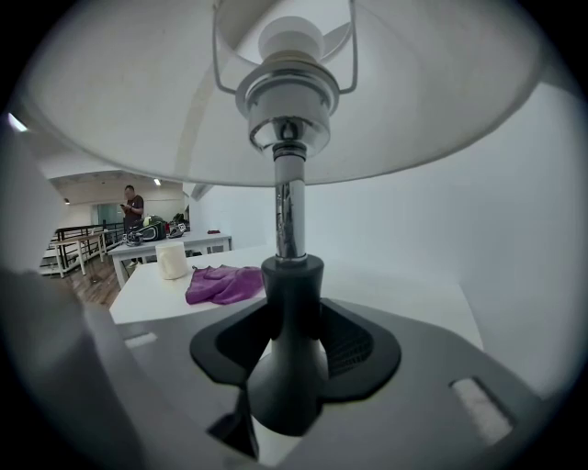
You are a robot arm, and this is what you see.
The surface at x=178, y=194 is how far from the camera (cm)? Round it. Tell me briefly.
370 centimetres from the camera.
Is the surface at x=284, y=345 nearer to the point the photo was taken from than the surface at x=376, y=244? (Y/N)
Y
Depth order question: does the chrome stem near x=287, y=216 come after the surface at x=415, y=293 going away from the camera? (Y/N)
N
Tell which is farther away: the surface at x=186, y=221 or the surface at x=279, y=279. Tell me briefly.
The surface at x=186, y=221 is further.
how far is the chrome stem near x=287, y=216 from the surface at x=341, y=235 in real life
Use cm. Round it. Tell me briefly.
Close to 36 centimetres.
Camera distance of the surface at x=341, y=235 (cm)? Round it. Tell me briefly.
That's 41 centimetres.
